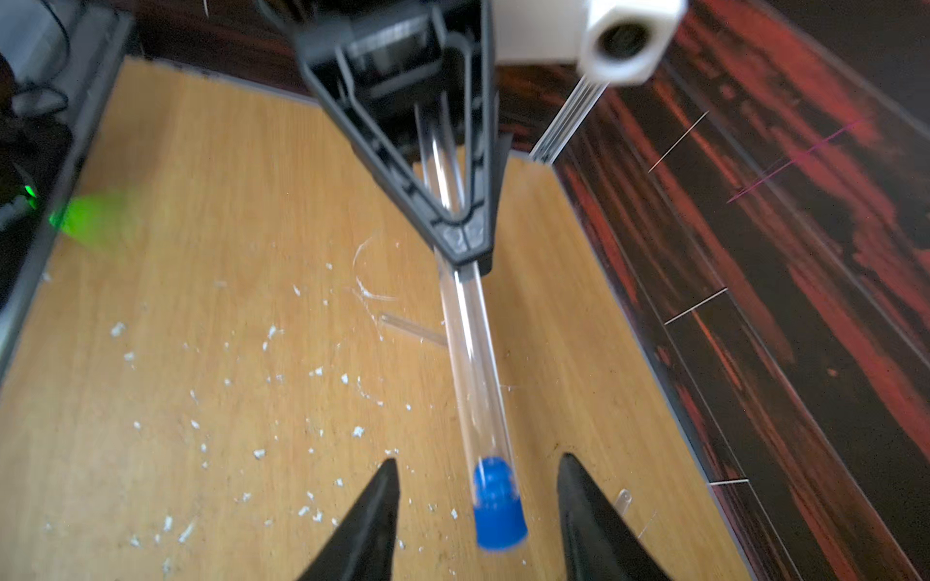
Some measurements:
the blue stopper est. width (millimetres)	14
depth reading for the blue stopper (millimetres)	100
